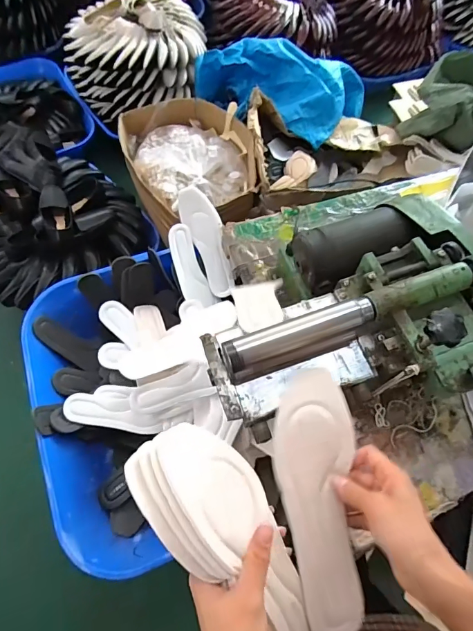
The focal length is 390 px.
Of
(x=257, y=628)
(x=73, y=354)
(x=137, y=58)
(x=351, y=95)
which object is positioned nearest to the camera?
(x=257, y=628)

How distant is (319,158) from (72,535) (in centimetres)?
129.4

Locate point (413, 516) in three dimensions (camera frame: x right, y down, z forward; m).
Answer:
(0.150, 0.171, 0.335)

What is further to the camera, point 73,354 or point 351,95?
point 351,95

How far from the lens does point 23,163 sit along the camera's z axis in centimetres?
128.5

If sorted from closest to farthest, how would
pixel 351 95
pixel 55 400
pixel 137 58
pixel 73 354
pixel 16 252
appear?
pixel 55 400 < pixel 73 354 < pixel 16 252 < pixel 137 58 < pixel 351 95

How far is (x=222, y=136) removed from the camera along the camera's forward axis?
1.332 metres

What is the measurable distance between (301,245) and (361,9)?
5.210ft

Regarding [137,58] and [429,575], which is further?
[137,58]

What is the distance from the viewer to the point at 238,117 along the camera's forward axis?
1.318 metres

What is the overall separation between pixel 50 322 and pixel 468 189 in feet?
2.983

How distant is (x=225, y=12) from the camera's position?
5.094ft

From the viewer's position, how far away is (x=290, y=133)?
4.309 ft

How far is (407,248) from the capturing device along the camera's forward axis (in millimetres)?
521

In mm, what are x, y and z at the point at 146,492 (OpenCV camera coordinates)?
(-77, 150, 334)

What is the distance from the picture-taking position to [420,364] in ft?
1.429

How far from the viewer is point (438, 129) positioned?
120.3 cm

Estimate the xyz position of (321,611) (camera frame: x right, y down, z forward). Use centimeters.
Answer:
(7.9, 27.3, 36.3)

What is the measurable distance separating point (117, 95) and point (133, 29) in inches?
8.64

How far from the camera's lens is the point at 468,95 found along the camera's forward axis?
41.92 inches

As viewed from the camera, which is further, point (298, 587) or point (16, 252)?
point (16, 252)

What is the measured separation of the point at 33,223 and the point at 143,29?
0.797 meters

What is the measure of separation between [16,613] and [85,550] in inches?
50.92
